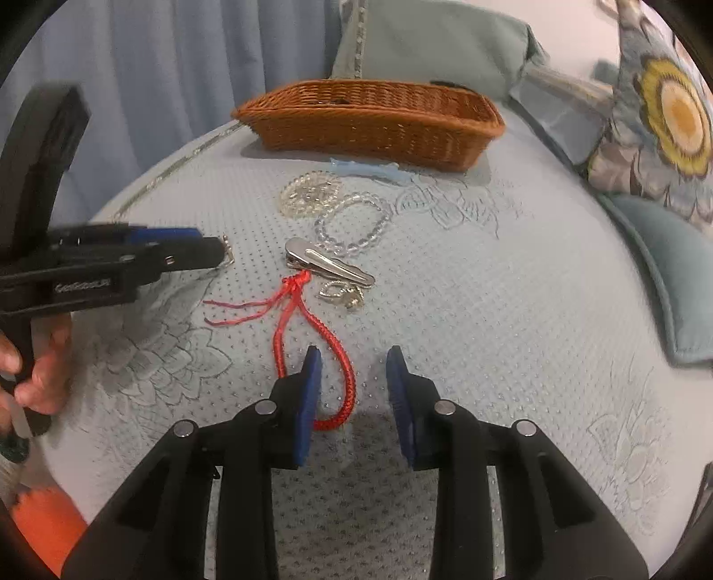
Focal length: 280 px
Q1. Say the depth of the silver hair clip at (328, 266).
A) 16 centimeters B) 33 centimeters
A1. A)

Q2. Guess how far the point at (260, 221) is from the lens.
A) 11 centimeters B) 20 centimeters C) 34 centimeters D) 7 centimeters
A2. B)

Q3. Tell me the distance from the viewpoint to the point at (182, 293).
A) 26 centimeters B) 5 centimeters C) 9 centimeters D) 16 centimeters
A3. D)

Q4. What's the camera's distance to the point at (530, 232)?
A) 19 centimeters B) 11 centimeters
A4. A)

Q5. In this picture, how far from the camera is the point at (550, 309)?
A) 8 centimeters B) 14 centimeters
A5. B)

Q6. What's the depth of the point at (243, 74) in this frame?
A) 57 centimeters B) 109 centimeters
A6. A)

